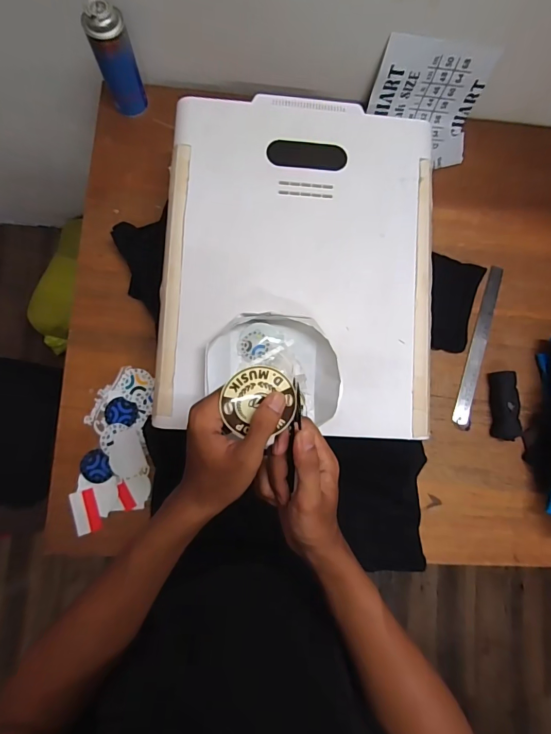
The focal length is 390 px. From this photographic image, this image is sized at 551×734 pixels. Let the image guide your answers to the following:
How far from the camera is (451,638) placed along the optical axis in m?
1.47

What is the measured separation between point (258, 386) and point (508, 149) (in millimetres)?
832

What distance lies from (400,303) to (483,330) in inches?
11.39

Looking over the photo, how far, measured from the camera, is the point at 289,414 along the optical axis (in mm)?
343

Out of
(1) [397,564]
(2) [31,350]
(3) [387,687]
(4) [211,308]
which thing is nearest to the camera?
(3) [387,687]

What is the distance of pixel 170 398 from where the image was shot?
1.799 feet

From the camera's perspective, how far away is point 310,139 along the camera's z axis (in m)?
0.60

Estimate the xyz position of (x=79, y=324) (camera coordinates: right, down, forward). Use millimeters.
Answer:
(-353, -77, 697)

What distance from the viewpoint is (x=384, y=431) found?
56.4 cm

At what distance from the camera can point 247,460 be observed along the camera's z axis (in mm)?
325

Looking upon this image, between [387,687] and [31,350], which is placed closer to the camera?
[387,687]

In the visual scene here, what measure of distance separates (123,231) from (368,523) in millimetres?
679

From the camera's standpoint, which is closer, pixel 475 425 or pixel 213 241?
pixel 213 241

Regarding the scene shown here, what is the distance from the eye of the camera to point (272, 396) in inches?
13.13

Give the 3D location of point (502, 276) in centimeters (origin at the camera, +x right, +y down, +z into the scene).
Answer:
(46.0, -18.3, 78.6)

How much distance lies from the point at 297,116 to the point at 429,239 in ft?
0.91

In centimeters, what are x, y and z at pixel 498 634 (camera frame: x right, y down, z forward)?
(85.8, 103.0, 149.3)

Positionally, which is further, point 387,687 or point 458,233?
point 458,233

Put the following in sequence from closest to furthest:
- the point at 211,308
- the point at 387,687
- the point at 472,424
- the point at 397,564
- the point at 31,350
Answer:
1. the point at 387,687
2. the point at 211,308
3. the point at 397,564
4. the point at 472,424
5. the point at 31,350

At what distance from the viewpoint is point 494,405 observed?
745 mm

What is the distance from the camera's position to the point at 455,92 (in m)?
0.76

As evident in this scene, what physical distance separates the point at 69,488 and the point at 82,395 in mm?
163

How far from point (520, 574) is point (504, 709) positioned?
1.655ft
